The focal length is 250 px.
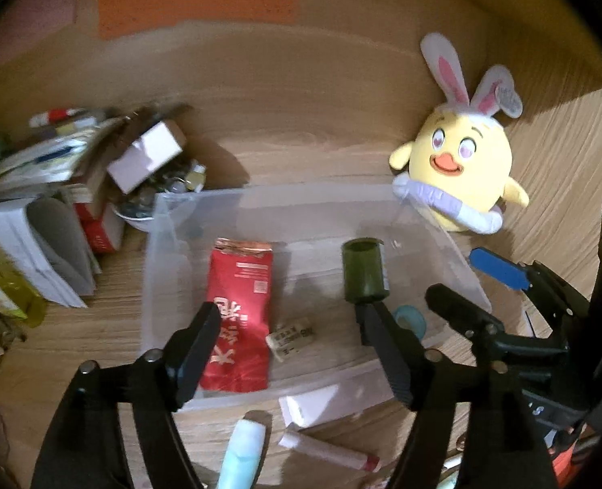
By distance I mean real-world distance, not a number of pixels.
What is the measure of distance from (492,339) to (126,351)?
26.2cm

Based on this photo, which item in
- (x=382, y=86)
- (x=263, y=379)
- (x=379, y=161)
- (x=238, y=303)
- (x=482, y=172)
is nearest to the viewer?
(x=263, y=379)

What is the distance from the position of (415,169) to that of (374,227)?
11.1 cm

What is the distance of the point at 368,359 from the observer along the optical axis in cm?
19.7

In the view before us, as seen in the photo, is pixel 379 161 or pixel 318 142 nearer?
pixel 318 142

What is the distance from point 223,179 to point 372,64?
9.62 inches

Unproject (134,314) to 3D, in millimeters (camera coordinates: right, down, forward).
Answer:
(-153, 65, 186)

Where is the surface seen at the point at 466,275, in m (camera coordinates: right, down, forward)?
(0.150, 0.028, 0.188)

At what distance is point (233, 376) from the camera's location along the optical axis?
0.544ft

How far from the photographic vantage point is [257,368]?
174mm

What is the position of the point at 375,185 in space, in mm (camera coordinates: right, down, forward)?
(74, -58, 236)

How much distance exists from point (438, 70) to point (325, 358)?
0.368 meters

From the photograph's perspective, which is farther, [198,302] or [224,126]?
[224,126]

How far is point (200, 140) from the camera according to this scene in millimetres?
258

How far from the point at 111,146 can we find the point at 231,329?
21.3 centimetres

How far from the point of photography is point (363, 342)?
20.5cm

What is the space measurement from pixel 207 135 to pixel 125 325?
223 mm

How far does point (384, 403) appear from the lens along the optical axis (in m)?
0.173

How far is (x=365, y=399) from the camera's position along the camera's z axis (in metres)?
0.167

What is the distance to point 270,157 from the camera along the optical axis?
1.015 ft

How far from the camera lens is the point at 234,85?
221 millimetres

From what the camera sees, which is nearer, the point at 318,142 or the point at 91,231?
the point at 91,231

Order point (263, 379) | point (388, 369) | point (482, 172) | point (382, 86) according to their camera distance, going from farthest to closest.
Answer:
point (382, 86) > point (482, 172) > point (263, 379) > point (388, 369)
